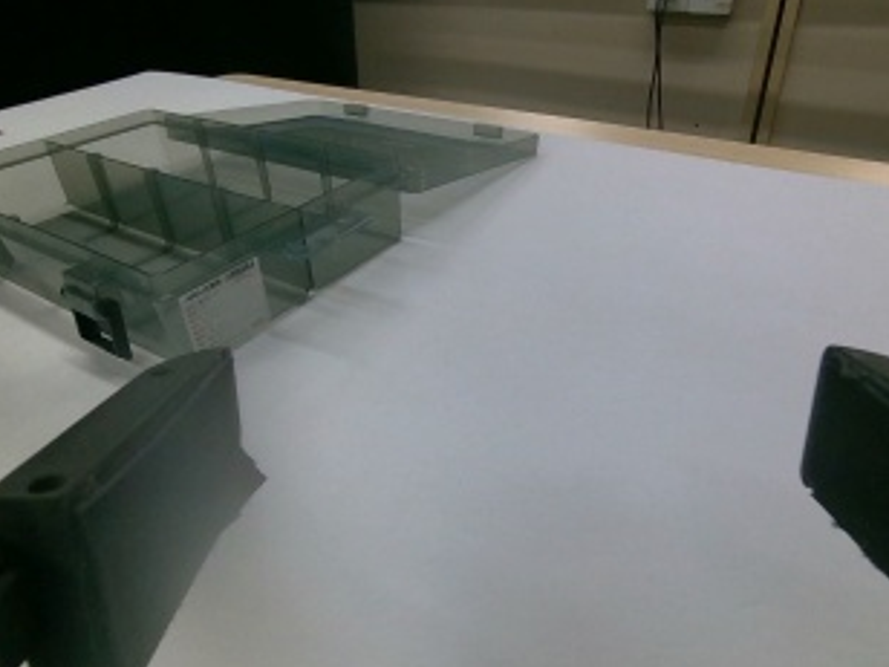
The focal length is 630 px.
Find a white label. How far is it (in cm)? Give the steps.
Pixel: (223, 307)
Opposite edges: (189, 328), (263, 289)
Size in pixels = sqrt((263 - 189)**2 + (328 - 289)**2) = 84 px
True size ~ 3.2 cm
Depth = focal length * true size / size in pixels = 630 * 3.2 / 84 = 24.0 cm
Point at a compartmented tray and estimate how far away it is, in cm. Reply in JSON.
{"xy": [177, 223], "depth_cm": 30.1}
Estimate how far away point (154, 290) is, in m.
0.206
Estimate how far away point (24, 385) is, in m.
0.225
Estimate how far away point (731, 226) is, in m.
0.306
